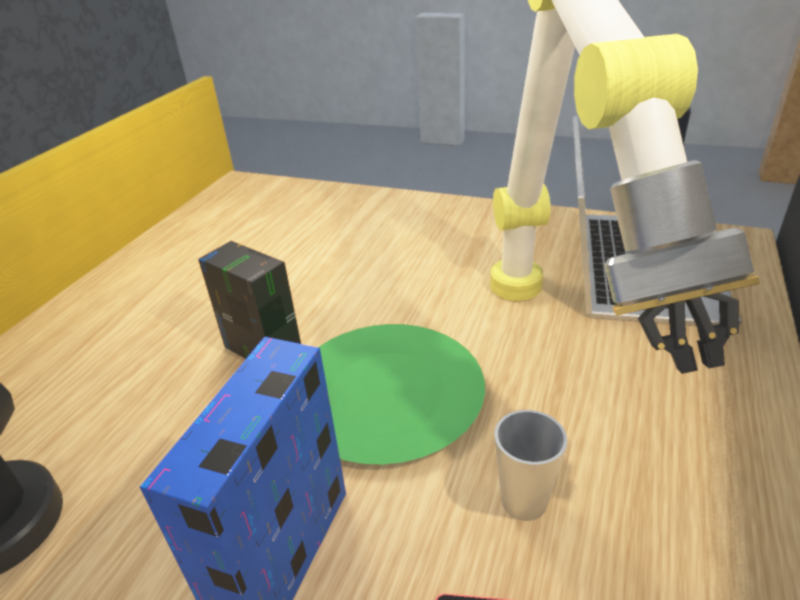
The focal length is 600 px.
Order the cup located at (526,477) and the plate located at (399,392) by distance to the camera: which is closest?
The cup.
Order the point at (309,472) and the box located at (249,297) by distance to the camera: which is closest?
The point at (309,472).
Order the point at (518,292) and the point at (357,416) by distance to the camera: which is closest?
The point at (357,416).
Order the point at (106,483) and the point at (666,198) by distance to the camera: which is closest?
The point at (666,198).
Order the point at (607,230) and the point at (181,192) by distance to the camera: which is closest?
The point at (607,230).
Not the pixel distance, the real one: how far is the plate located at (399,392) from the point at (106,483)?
36.1cm.
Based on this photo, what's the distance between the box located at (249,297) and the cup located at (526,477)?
40.2cm.
